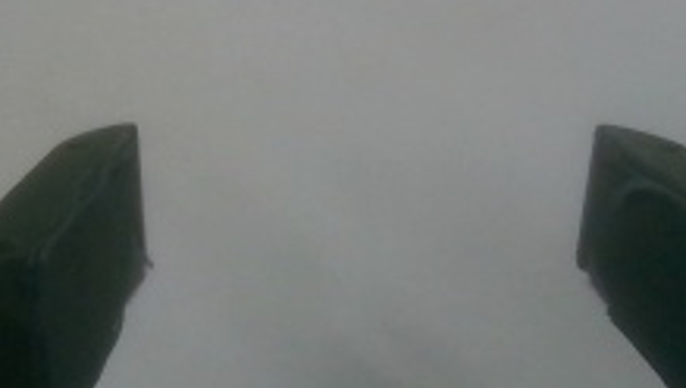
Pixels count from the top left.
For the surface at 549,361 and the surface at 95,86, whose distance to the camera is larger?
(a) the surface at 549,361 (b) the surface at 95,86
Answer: b
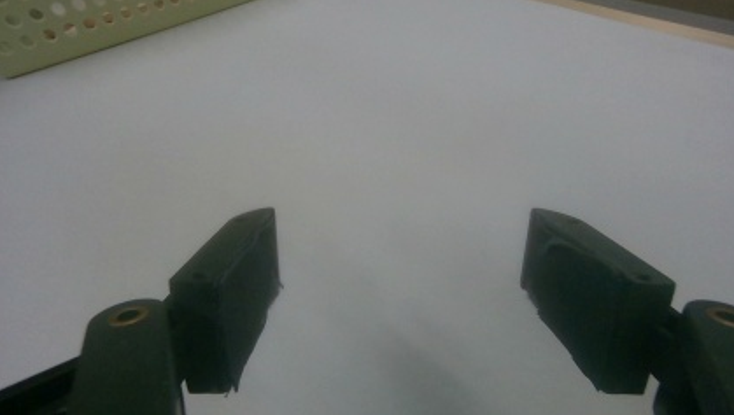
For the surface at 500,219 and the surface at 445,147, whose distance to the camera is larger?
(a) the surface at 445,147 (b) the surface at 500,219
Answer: a
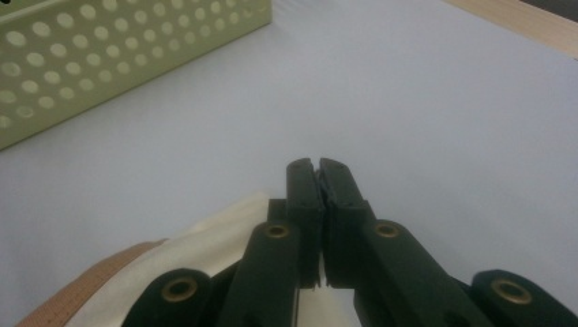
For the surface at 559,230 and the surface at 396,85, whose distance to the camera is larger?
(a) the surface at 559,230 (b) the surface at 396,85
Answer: b
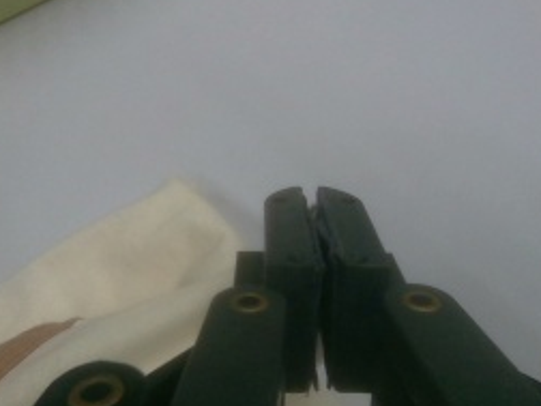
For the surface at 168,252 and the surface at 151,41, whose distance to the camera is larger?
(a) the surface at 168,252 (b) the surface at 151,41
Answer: b
